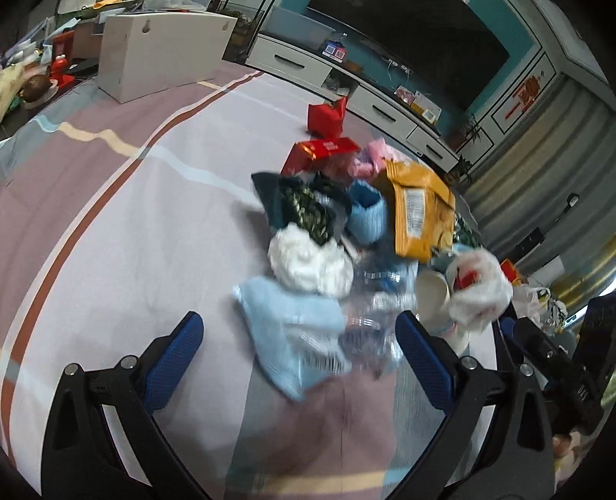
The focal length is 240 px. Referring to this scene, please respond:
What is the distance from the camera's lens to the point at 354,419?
131 millimetres

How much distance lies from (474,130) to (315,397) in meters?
2.673

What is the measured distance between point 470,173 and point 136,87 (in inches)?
117.66

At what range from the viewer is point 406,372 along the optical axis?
0.564 feet

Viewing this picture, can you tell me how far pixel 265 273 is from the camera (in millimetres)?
166

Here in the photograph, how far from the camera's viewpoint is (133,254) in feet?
0.417

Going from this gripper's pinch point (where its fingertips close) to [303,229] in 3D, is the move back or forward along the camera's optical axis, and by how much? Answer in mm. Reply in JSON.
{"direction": "forward", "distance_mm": 24}

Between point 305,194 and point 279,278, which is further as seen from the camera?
point 305,194

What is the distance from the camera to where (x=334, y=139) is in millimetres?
211

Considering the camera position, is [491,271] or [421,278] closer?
[491,271]

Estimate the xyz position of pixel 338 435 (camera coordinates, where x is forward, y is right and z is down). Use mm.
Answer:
(120, 27, 127)

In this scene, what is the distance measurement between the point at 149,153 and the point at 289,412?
0.766ft

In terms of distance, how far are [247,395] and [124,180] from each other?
182mm

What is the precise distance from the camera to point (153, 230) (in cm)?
14.2

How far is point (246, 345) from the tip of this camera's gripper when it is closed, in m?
0.040

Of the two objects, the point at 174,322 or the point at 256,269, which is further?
the point at 256,269

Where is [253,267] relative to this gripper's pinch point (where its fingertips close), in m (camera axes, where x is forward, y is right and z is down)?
(0.034, -0.031, -0.021)

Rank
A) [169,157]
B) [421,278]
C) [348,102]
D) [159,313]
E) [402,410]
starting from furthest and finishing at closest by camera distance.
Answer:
[348,102], [421,278], [169,157], [402,410], [159,313]

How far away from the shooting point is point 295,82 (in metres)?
1.451

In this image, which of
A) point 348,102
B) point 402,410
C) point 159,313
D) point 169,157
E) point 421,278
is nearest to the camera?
point 159,313

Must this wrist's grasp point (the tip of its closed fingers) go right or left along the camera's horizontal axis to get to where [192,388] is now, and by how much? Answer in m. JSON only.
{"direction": "left", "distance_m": 0.058}

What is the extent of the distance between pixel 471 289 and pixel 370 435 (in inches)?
5.19

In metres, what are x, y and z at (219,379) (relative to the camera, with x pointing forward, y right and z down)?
(0.114, -0.045, 0.075)

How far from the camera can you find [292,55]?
1.277m

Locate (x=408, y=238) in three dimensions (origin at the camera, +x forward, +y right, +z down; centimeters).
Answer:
(16.5, 8.3, -0.7)

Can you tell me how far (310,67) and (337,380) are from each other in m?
1.837

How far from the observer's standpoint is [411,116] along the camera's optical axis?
155.2 cm
